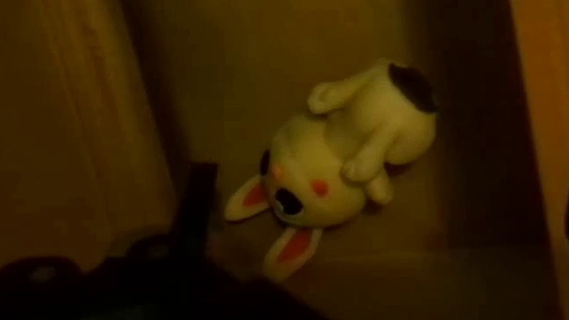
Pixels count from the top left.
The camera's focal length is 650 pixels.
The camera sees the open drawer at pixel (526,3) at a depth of 188 millimeters.
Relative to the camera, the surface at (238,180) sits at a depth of 379 millimeters.
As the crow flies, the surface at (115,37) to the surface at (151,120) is 31 millimeters.
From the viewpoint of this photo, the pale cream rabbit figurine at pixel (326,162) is 308 millimeters away.
